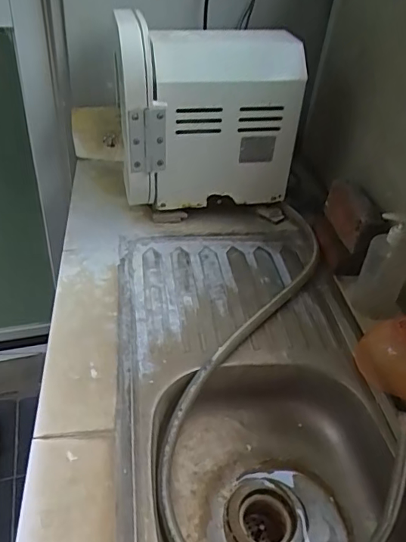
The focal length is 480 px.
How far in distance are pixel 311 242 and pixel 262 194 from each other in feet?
0.47

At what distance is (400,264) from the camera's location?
775 mm

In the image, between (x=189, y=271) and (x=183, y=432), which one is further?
(x=189, y=271)

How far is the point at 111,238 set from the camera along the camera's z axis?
0.95 meters

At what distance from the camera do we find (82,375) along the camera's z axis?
672mm

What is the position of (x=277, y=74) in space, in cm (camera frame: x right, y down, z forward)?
(13.7, -36.2, 89.0)

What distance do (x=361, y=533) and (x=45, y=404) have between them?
0.47 meters

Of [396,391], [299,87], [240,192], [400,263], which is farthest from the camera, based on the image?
[240,192]

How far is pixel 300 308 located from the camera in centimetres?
82.5

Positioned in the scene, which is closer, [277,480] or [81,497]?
[81,497]

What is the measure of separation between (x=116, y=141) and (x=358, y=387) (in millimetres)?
632

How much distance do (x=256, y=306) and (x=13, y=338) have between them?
1.06m

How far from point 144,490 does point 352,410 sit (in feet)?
1.13

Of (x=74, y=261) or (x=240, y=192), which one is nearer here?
(x=74, y=261)

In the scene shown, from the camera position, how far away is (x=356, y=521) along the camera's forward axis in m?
0.67

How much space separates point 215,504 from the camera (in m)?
0.67

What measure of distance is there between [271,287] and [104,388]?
1.146 ft

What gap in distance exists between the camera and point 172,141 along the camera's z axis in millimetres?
868

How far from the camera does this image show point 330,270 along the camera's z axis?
883mm

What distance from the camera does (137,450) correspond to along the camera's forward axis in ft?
1.97

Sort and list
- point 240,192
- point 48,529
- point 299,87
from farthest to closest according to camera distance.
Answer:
point 240,192, point 299,87, point 48,529

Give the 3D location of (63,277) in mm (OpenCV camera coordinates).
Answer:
(-245, 11, 839)

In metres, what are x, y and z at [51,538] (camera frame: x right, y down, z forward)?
(-0.162, 0.285, 0.504)
